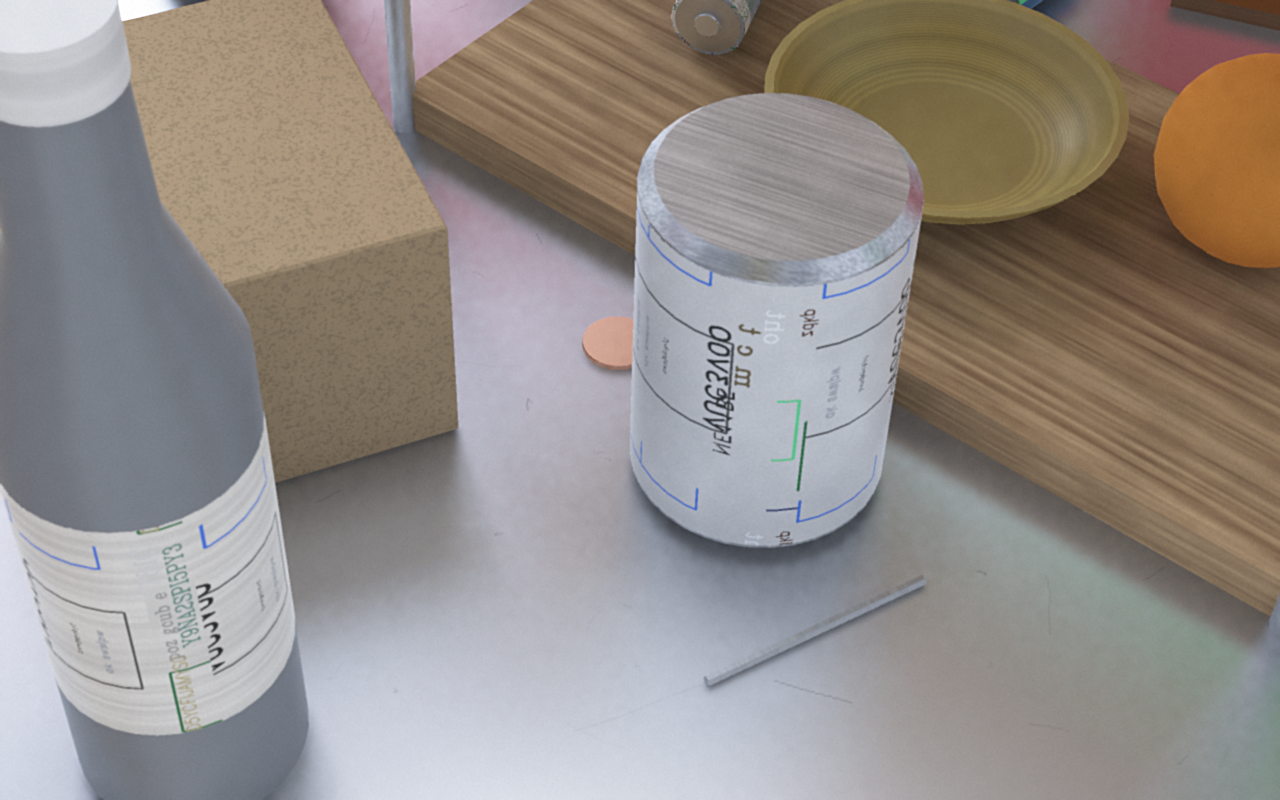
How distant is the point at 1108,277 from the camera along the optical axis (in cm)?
67.0

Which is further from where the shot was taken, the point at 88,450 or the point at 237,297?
the point at 237,297

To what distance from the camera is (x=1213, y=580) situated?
23.86 inches

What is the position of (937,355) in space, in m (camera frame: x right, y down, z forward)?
(0.089, -0.013, 0.645)

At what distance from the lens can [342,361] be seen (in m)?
0.601

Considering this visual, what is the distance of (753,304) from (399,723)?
145 mm

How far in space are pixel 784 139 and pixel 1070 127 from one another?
0.576 feet

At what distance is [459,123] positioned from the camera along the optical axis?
716 mm

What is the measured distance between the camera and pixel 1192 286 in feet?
2.193

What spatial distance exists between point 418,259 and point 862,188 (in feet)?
0.403

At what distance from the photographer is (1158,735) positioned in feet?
1.874

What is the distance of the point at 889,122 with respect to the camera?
714 millimetres

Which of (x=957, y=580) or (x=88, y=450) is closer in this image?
(x=88, y=450)

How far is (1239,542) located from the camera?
59.8 centimetres

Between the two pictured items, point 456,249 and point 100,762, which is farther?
point 456,249

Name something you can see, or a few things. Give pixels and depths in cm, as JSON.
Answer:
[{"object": "bowl", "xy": [966, 97], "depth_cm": 72.4}, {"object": "can", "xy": [769, 315], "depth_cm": 54.1}]

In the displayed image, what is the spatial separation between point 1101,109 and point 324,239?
0.269 m

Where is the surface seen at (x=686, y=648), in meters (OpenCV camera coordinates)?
(0.013, 0.068, 0.587)
